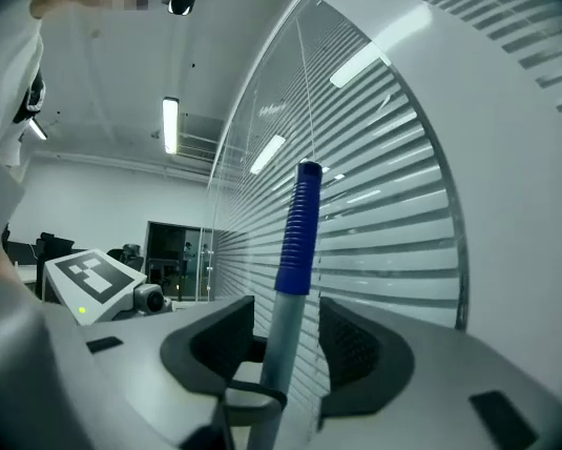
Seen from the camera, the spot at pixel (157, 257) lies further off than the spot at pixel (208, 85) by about 1.2 m.
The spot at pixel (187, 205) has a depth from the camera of 3.5 m.
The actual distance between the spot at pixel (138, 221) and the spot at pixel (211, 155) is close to 2.2 m.
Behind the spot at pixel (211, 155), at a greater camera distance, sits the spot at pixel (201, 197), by 0.5 m.
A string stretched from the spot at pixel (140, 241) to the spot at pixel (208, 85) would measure 3.4 m.
